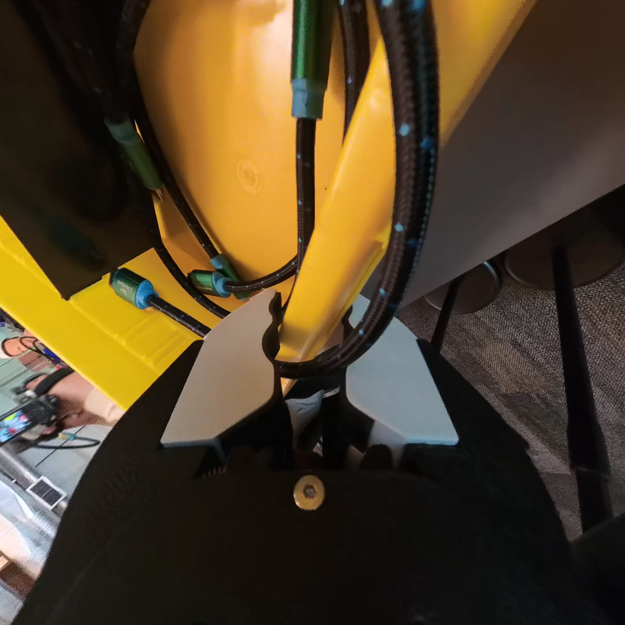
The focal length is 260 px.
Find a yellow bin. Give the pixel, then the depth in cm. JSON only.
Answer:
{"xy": [236, 135], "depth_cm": 12.2}

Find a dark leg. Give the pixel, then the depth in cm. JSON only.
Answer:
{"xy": [575, 338], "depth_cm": 43.1}

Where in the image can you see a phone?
(34, 416)

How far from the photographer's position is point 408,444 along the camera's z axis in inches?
2.43

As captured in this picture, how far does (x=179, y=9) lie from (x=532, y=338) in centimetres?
111.3

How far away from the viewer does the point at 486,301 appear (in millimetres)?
834

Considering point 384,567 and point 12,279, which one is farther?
point 12,279

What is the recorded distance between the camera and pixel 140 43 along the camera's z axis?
0.119 m

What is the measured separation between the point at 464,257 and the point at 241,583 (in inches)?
4.41

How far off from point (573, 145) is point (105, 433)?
599.5 centimetres

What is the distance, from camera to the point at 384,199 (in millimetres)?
60

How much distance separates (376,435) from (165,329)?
0.533 ft

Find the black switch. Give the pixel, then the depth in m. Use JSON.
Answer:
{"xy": [50, 169], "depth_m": 0.130}

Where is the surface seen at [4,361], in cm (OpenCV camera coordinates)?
(-460.9, 73.7, 391.8)

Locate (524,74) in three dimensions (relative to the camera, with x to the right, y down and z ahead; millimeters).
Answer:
(54, -60, 67)

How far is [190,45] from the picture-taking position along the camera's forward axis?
0.108 m

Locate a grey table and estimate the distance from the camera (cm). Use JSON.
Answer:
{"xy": [524, 135], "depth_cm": 7.3}

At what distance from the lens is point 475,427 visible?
6.4 cm

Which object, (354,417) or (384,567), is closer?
(384,567)

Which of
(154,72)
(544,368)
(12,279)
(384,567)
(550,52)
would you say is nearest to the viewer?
(384,567)

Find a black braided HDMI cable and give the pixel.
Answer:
(416, 169)

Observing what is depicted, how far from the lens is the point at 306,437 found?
50.9 centimetres

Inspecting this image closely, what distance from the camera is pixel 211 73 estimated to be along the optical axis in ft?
0.363
